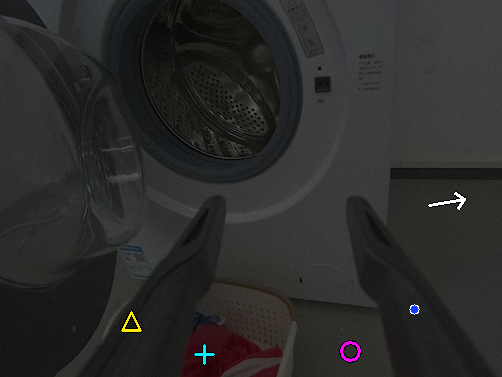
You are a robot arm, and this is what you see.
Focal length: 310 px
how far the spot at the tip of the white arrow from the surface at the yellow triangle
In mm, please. 1078
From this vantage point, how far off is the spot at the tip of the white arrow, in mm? 900
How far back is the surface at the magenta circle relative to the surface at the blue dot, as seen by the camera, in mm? 519
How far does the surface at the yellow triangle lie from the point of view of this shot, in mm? 70
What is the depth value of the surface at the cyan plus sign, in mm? 524
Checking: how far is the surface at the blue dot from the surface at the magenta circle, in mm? 615
